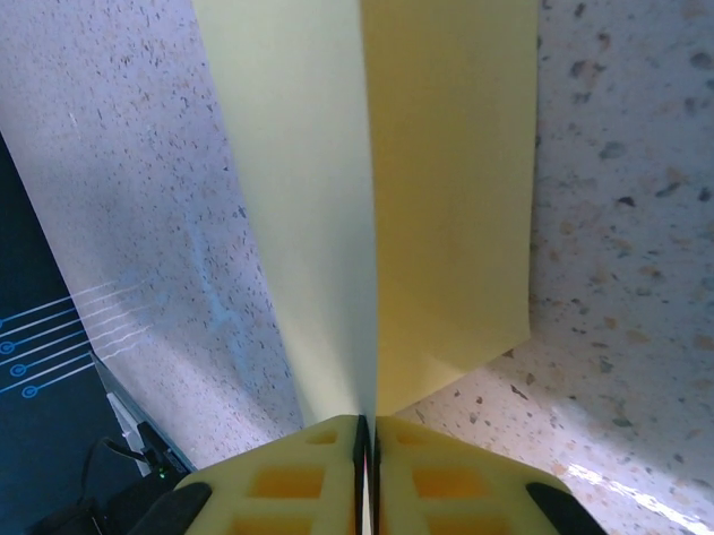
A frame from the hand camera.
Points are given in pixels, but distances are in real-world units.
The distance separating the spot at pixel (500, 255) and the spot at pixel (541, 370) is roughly 1.1 inches.
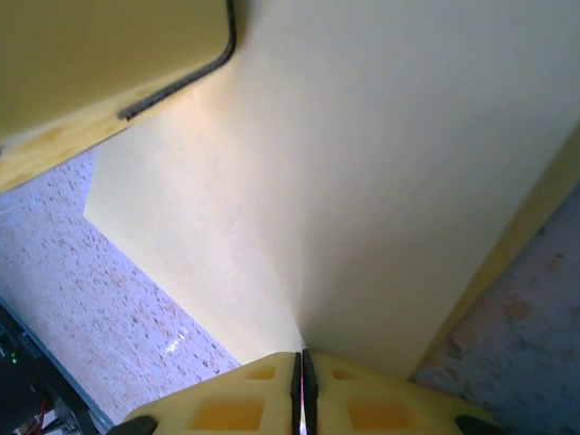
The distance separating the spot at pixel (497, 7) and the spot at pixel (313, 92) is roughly 1.1 inches.
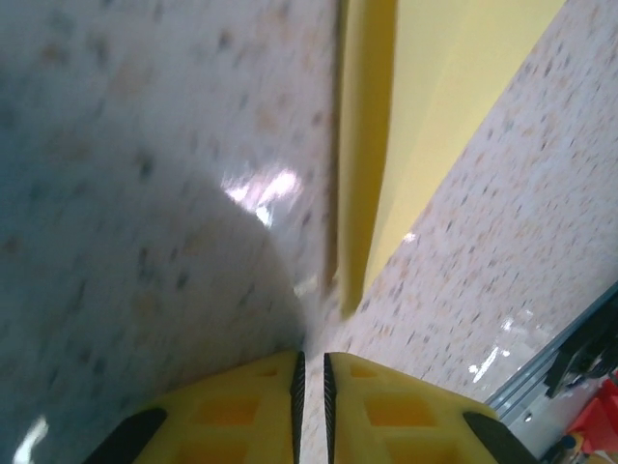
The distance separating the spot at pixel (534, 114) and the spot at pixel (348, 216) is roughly 2.9 inches.
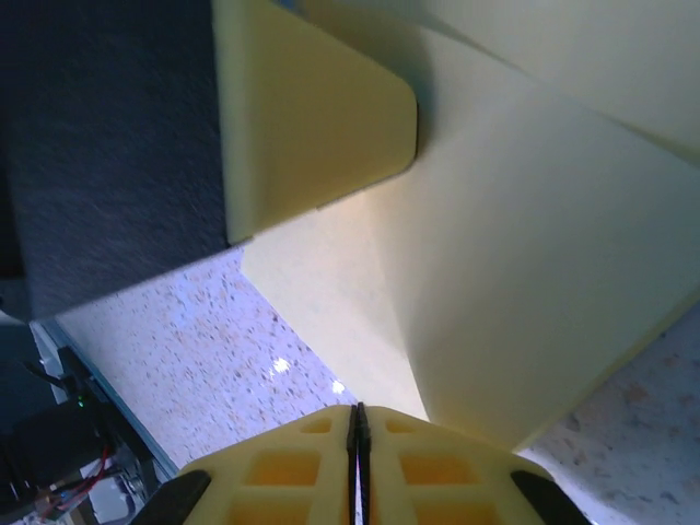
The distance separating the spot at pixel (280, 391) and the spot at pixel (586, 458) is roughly 4.1 inches.
